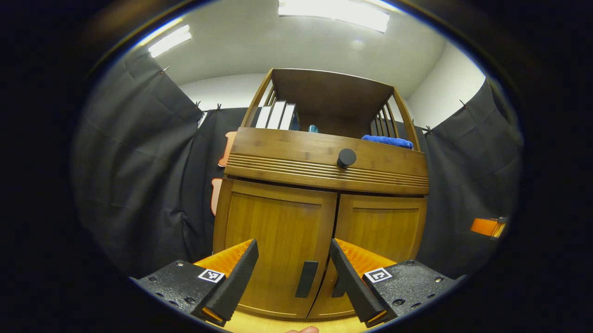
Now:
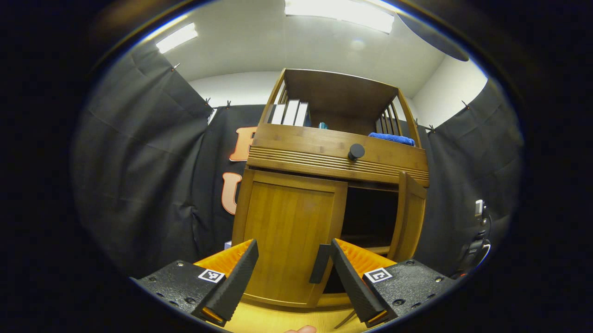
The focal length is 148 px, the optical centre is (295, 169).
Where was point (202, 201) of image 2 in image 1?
[192, 207]
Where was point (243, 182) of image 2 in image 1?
[222, 193]
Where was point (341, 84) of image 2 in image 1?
[332, 84]
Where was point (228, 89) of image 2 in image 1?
[221, 91]
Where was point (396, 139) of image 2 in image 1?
[393, 142]
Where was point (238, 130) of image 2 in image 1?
[227, 134]
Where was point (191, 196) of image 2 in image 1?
[180, 202]
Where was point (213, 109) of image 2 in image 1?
[203, 112]
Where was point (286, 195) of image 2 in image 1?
[267, 207]
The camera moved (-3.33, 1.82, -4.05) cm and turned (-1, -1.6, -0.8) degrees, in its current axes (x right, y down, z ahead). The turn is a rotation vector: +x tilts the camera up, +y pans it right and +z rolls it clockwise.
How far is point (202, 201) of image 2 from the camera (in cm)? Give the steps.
In image 1: (192, 207)
Lens distortion: too large to triangulate
Depth by eye ~ 88.0 cm
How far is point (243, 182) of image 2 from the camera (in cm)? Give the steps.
In image 1: (222, 193)
Lens distortion: too large to triangulate
Depth by eye ~ 38.0 cm
